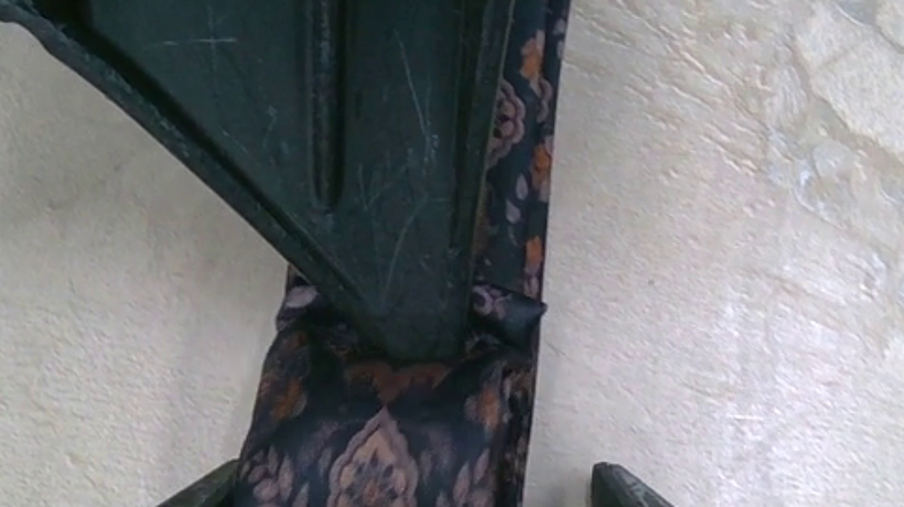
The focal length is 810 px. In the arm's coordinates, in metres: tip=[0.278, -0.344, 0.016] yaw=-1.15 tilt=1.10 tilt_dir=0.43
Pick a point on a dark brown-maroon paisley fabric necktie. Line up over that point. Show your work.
Dark brown-maroon paisley fabric necktie: at (374, 496)
Where the gripper would land: (424, 482)
Error right in the picture: about -0.006 m
Error up in the picture: about -0.005 m
Picture right, in the arm's axes = (cos(yaw), sin(yaw)) = (cos(-1.15), sin(-1.15)) = (0.408, -0.913)
Picture up, in the arm's axes = (-sin(yaw), cos(yaw)) = (0.913, 0.408)
Move = error right * picture right + error up * picture up = -0.006 * (0.408, -0.913) + (-0.005) * (0.913, 0.408) = (-0.007, 0.003) m
Goal = tip + move = (0.278, -0.344) + (-0.007, 0.003) = (0.271, -0.341) m
Distance to move = sqrt((-0.007)^2 + 0.003^2) = 0.008 m
Lined up already (within 0.02 m)? 0.008 < 0.02, so yes
